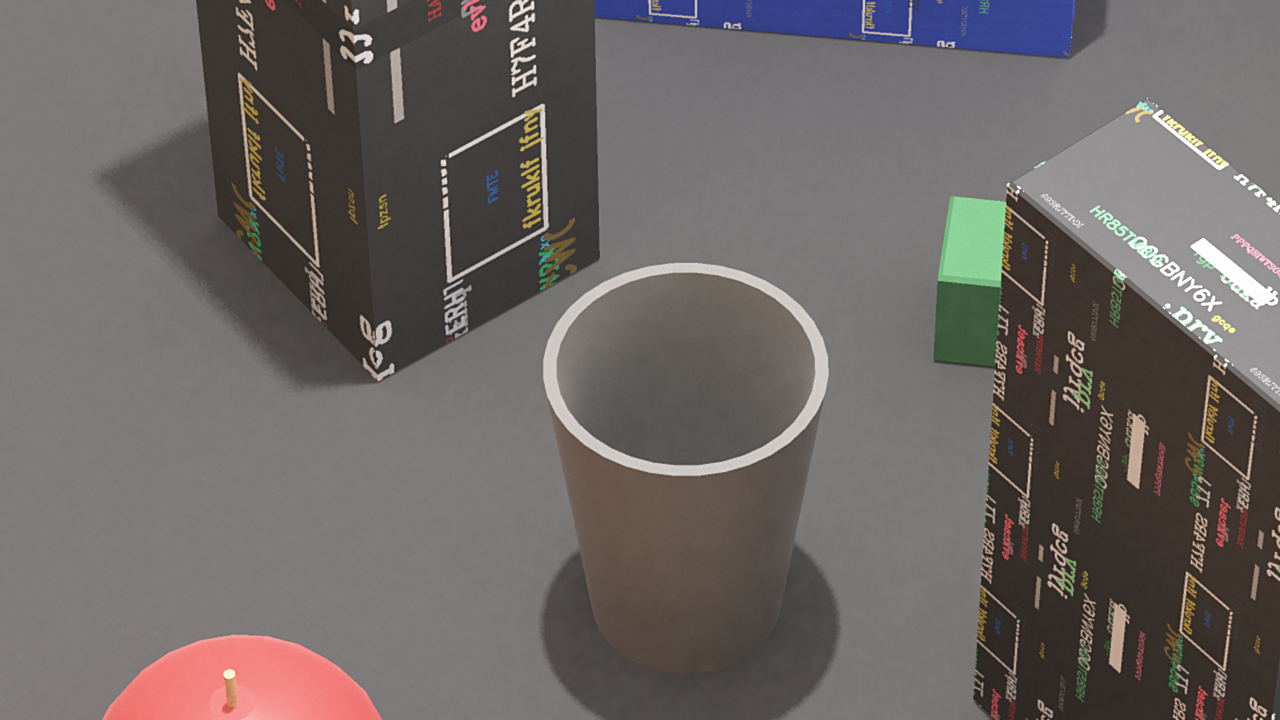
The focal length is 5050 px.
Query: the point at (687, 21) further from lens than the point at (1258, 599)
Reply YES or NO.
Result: YES.
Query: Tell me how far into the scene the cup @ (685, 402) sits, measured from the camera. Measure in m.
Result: The estimated depth of the cup @ (685, 402) from the camera is 1.20 meters.
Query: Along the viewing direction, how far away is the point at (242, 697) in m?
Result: The estimated depth of the point at (242, 697) from the camera is 1.12 meters.
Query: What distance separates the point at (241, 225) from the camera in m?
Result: From where the picture was taken, the point at (241, 225) is about 1.29 meters away.
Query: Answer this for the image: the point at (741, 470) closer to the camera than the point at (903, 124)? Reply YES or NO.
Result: YES.
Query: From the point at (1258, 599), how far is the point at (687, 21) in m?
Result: A string stretched from the point at (1258, 599) to the point at (687, 21) would measure 0.34 meters.
